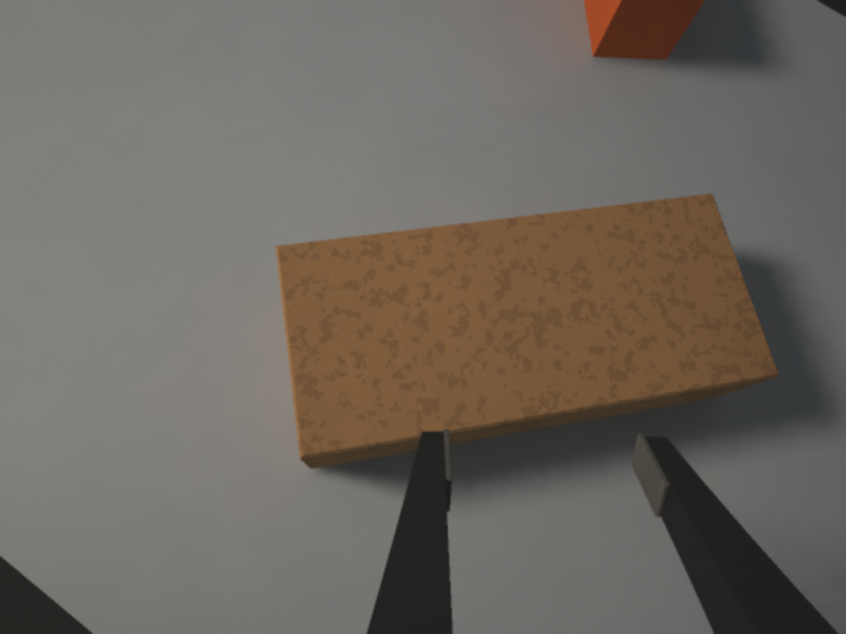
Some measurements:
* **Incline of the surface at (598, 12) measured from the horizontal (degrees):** 90
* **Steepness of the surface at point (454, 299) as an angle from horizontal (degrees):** 0
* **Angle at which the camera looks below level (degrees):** 71
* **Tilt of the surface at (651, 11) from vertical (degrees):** 0
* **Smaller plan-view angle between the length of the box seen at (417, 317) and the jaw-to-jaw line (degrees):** 12
